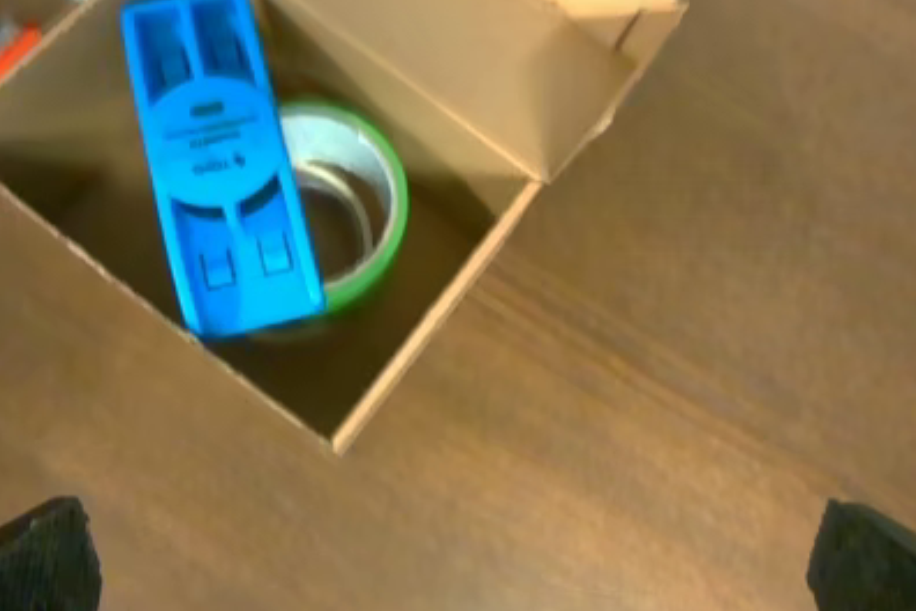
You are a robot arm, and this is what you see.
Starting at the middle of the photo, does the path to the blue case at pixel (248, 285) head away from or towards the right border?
away from
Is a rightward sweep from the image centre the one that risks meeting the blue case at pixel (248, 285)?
no
